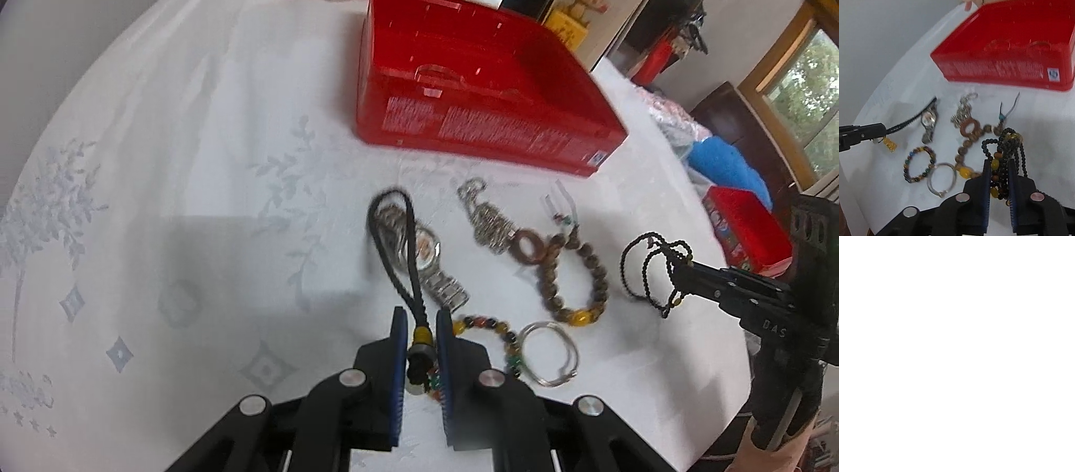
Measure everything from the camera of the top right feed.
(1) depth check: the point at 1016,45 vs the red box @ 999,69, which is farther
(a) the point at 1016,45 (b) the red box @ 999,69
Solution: (a)
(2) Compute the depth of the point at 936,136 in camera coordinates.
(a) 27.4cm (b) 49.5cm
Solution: (a)
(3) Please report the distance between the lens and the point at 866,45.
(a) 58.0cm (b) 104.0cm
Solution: (b)
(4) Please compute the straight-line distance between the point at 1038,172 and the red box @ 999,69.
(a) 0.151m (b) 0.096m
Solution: (a)
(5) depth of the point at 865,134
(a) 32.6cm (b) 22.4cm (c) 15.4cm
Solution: (b)
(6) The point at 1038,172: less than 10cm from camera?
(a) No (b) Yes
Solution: (a)
